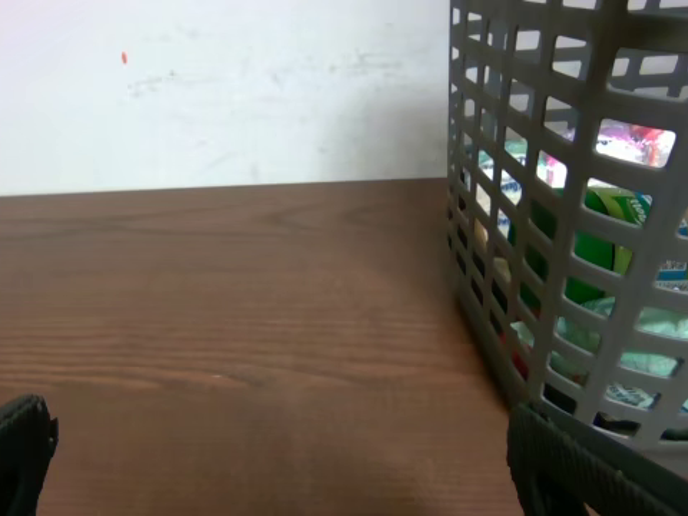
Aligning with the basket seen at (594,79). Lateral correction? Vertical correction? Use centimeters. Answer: 10.8 right, 5.8 up
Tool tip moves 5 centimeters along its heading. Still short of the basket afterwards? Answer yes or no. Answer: Yes.
